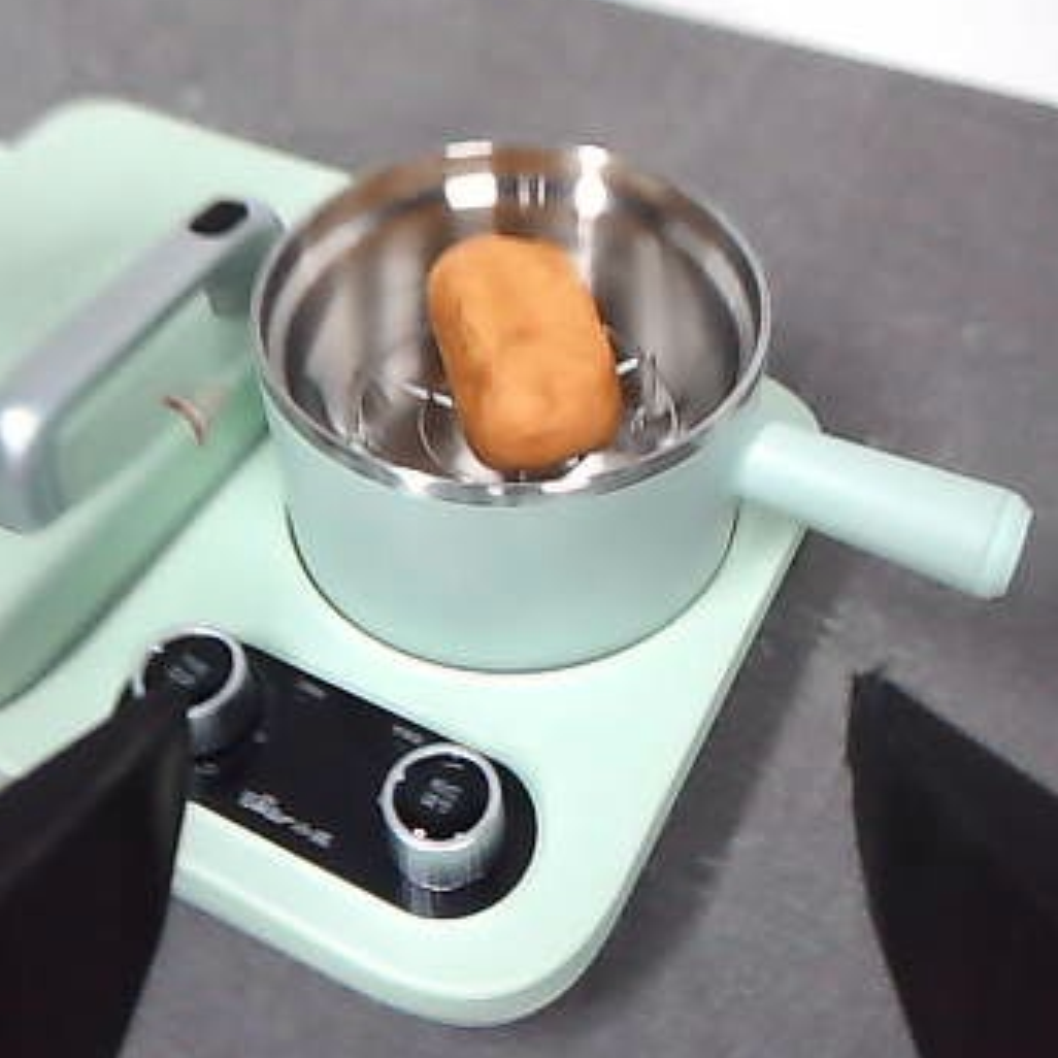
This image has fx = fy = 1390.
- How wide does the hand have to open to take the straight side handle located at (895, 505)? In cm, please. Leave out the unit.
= 2.9
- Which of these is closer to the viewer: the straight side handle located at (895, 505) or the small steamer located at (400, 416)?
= straight side handle
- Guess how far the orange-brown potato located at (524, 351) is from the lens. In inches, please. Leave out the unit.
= 16.0
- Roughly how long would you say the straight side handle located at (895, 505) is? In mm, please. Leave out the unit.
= 80
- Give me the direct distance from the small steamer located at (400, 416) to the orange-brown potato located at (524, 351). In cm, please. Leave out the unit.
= 6.4
